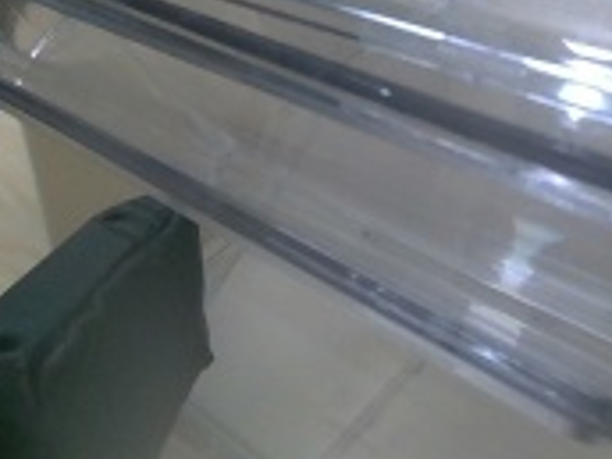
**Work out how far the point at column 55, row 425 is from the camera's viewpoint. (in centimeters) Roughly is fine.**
about 7 centimeters

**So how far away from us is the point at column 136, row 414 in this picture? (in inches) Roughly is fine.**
about 3 inches

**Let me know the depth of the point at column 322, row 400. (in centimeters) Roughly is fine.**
about 30 centimeters

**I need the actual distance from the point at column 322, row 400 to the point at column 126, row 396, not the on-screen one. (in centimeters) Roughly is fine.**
about 22 centimeters

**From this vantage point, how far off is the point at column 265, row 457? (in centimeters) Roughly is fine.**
about 29 centimeters

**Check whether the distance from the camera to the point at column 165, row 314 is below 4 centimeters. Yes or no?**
no

